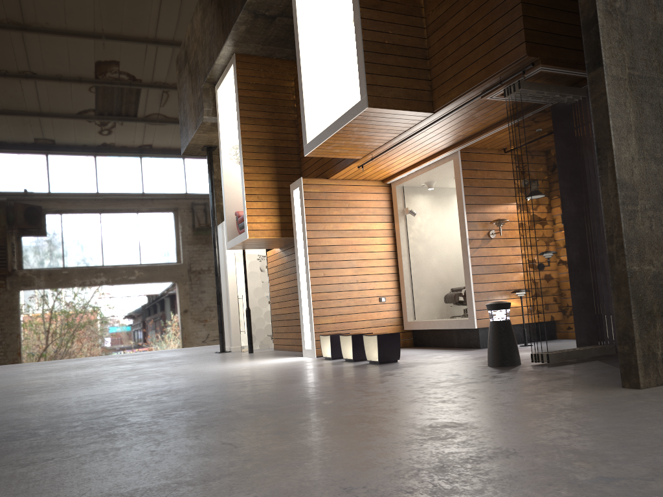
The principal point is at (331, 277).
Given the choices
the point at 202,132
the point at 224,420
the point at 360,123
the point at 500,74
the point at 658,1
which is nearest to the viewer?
the point at 224,420

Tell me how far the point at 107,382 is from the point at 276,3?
252 inches

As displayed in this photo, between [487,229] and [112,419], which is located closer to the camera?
[112,419]

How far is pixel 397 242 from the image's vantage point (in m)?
10.4

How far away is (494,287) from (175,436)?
6.20 metres

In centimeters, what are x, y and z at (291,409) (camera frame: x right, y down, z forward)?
(-30, 101, 437)

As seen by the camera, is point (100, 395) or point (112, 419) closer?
point (112, 419)

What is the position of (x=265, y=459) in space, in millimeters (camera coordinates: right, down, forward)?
(-329, 907, 2847)

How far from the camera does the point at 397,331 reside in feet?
33.8

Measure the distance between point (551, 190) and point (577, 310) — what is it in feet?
4.25

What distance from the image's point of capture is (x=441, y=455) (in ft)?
8.69

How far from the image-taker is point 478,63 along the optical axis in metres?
6.28

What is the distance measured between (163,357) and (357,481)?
12.3 metres

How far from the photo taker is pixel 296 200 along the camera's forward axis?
10.1 meters

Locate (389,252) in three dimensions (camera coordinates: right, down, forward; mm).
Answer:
(1050, -455, 10390)

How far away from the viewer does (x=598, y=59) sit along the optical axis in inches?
165

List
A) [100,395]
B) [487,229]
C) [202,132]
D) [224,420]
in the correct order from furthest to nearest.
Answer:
[202,132] > [487,229] > [100,395] > [224,420]

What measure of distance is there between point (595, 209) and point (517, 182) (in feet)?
3.23

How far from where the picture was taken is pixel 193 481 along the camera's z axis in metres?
2.55

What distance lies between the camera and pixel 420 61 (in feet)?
23.2

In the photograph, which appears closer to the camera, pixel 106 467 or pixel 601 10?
pixel 106 467

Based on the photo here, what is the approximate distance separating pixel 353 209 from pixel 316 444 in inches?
291

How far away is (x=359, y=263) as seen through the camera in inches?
398
